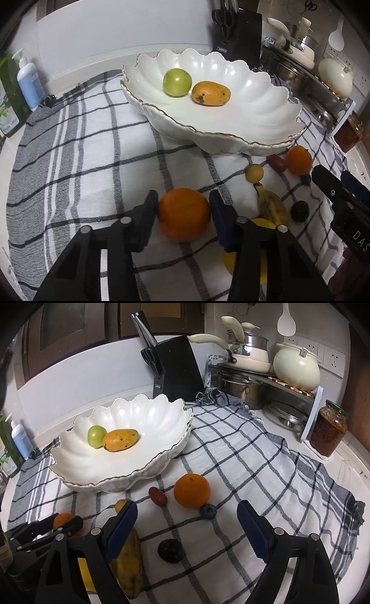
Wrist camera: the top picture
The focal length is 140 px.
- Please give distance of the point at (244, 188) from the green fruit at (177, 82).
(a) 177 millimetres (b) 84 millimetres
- a
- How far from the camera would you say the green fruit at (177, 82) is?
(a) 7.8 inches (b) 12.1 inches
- a
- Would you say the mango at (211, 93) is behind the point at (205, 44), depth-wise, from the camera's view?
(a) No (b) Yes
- a
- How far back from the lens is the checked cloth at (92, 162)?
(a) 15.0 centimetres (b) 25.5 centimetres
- a
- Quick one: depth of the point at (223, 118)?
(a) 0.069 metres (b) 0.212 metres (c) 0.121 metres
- b
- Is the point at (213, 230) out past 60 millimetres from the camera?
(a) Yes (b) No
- a
